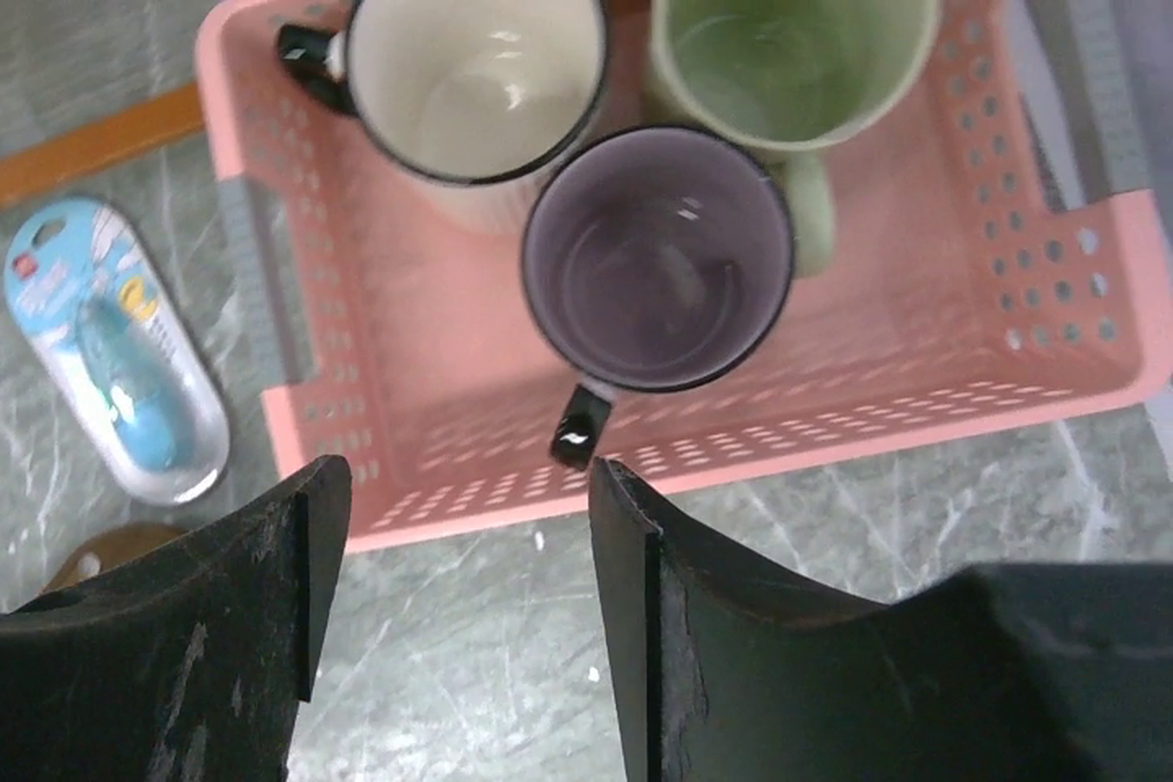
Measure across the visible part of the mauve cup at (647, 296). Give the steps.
Real span ≈ 8.5 cm
Edge pixels: (562, 170), (705, 382)
Span in pixels = sqrt((705 - 562)^2 + (382 - 170)^2) = 256 px
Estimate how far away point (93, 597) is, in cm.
7.5
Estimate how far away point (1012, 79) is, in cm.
24.8
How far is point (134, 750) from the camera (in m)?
0.06
